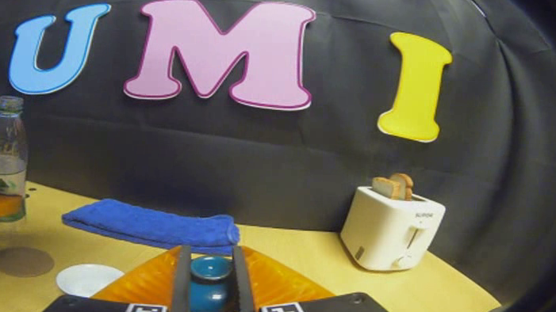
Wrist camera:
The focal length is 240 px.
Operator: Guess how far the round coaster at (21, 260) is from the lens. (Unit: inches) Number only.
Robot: 5.4
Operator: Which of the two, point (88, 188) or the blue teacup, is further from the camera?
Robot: point (88, 188)
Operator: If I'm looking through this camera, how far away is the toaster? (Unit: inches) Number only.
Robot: 13.2
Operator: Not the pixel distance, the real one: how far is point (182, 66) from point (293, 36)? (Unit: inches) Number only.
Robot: 9.2
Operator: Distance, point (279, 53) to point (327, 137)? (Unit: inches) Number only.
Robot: 8.2
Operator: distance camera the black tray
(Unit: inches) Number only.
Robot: No black tray visible.
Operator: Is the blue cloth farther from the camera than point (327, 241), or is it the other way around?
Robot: point (327, 241)
